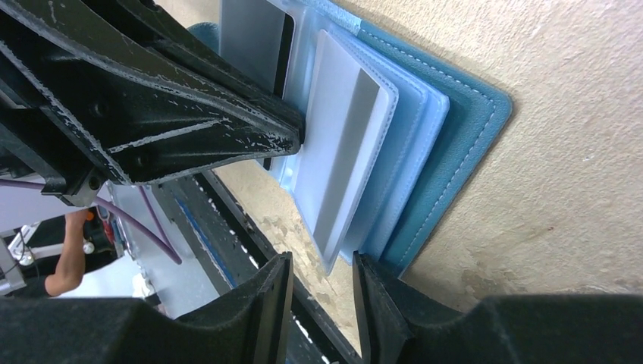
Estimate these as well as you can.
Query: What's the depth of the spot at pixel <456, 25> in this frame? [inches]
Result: The distance from the camera to the spot at pixel <456, 25> is 3.8 in.
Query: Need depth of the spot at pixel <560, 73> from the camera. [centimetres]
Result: The distance from the camera to the spot at pixel <560, 73> is 8.1 cm.
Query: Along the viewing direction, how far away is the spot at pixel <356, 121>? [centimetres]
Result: The estimated depth of the spot at pixel <356, 121> from the camera is 11.7 cm.
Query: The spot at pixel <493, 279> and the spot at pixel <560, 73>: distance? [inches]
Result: The segment joining the spot at pixel <493, 279> and the spot at pixel <560, 73> has a length of 2.7 in.
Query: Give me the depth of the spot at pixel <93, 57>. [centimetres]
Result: The estimated depth of the spot at pixel <93, 57> from the camera is 10.5 cm.
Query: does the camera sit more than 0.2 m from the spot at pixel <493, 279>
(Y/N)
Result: N
